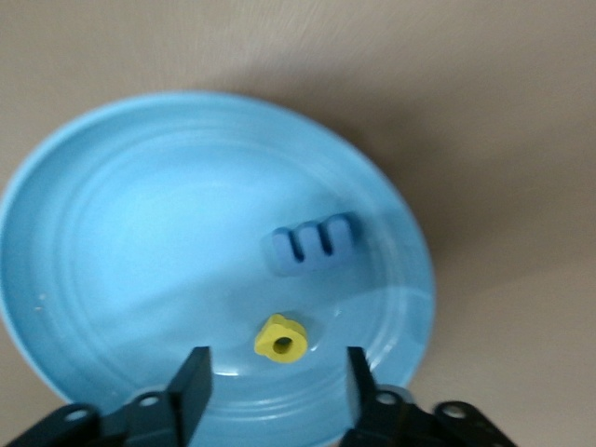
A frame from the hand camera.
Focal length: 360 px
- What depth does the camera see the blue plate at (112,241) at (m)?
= 0.174
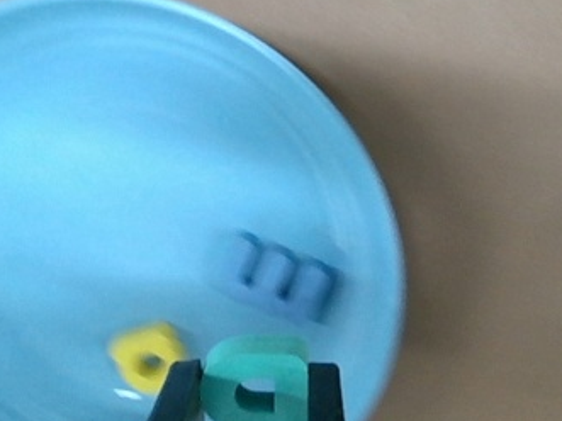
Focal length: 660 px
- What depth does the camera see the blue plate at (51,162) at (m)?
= 0.237
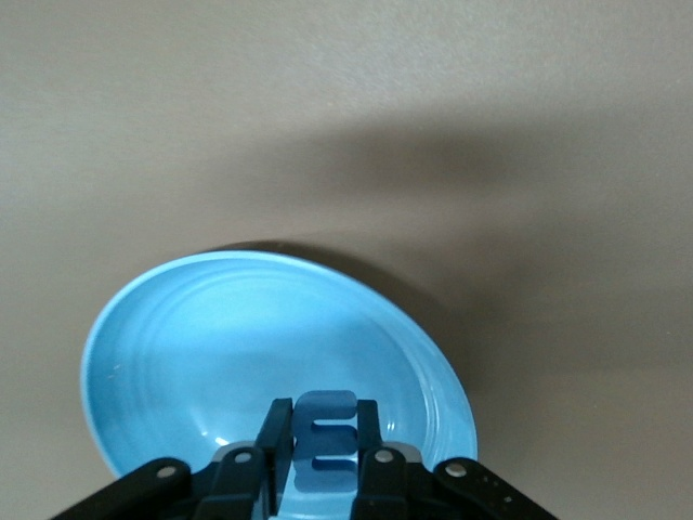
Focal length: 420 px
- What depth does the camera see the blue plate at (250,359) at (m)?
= 0.214
